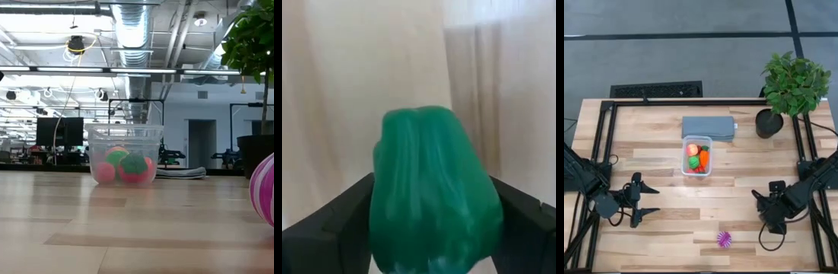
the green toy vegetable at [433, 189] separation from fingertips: 37 millimetres
